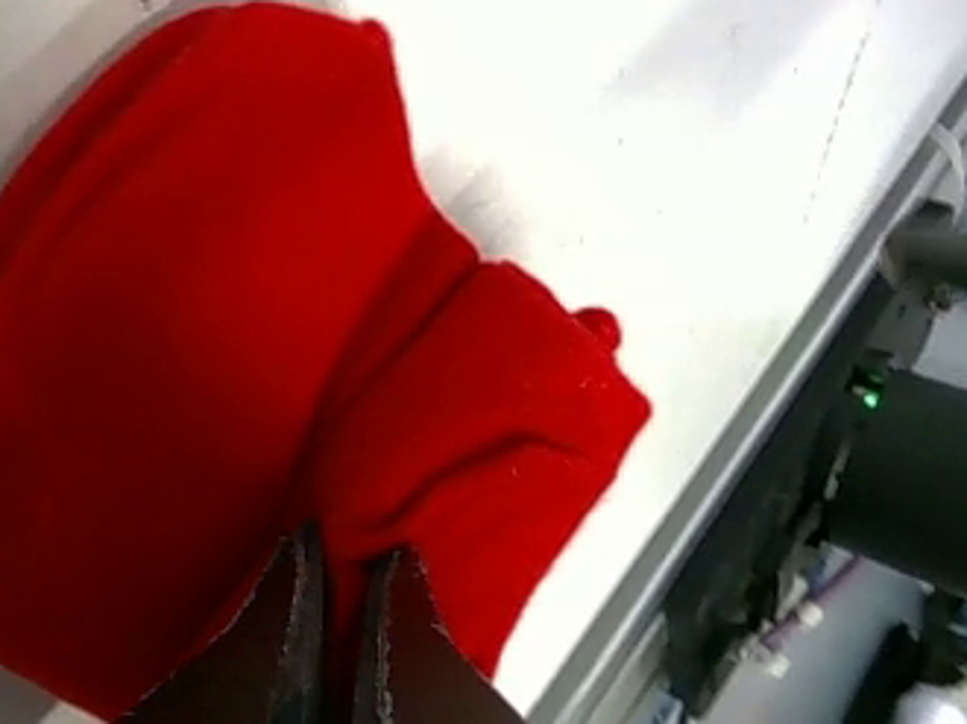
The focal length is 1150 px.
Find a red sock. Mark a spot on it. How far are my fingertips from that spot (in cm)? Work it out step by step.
Where the fingertips would meet: pixel (357, 563), depth ≈ 14.9 cm
Red sock: pixel (203, 420), depth ≈ 12.6 cm
Ahead = object depth − fingertip depth = 12.6 − 14.9 = -2.3 cm
Right of the fingertips ≈ -1.6 cm
Down from the fingertips ≈ -1.8 cm
Distance = √(ahead² + right² + down²) = √((-2.3)² + (-1.6)² + (-1.8)²) = 3.3 cm
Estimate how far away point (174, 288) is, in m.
0.12
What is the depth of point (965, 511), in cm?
33.9
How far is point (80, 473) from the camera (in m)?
0.12
